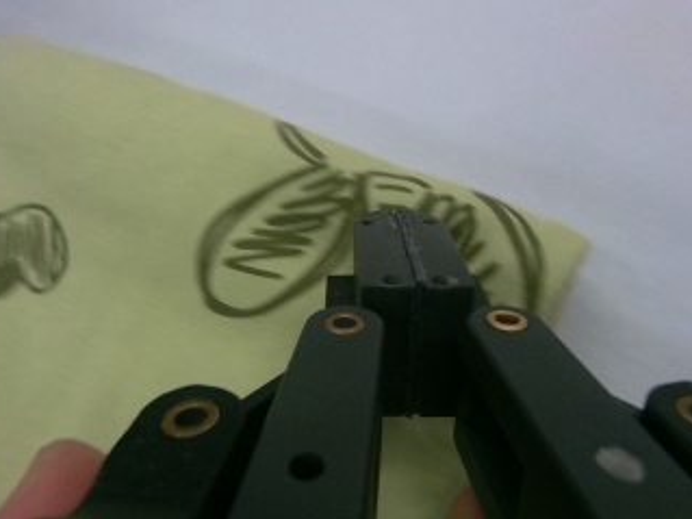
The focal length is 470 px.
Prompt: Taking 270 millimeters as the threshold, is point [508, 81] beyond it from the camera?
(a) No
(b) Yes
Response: (a) No

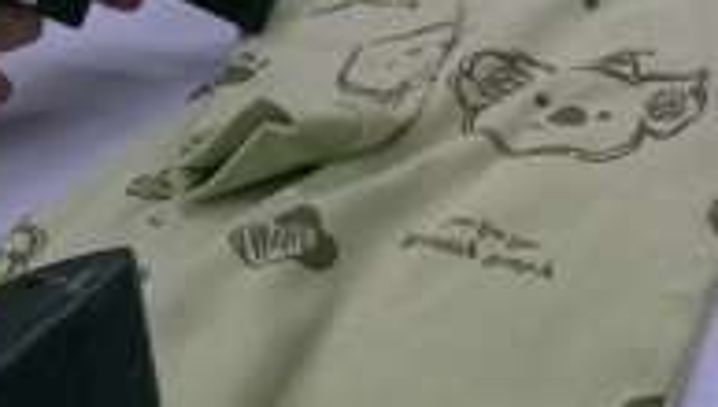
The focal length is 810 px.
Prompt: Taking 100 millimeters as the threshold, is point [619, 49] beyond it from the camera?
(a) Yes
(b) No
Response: (a) Yes

